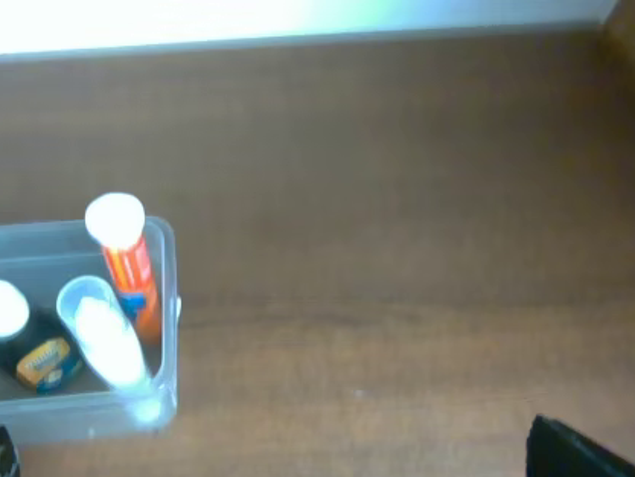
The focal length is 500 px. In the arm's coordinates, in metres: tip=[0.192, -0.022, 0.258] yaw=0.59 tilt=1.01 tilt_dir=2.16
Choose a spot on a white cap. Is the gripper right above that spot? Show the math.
White cap: at (114, 212)
Spot straight below the gripper: below the image
Error right in the image ~ -0.082 m
Error up in the image ~ 0.168 m
Image right, in the arm's axes = (cos(yaw), sin(yaw)) = (cos(0.59), sin(0.59)) = (0.831, 0.556)
Image up, in the arm's axes = (-sin(yaw), cos(yaw)) = (-0.556, 0.831)
Move = error right * image right + error up * image up = -0.082 * (0.831, 0.556) + 0.168 * (-0.556, 0.831) = (-0.162, 0.094) m
Goal = tip + move = (0.192, -0.022) + (-0.162, 0.094) = (0.030, 0.072) m
Distance to move = sqrt((-0.162)**2 + 0.094**2) = 0.187 m
Lined up (within 0.02 m)? 0.187 >= 0.02, so no
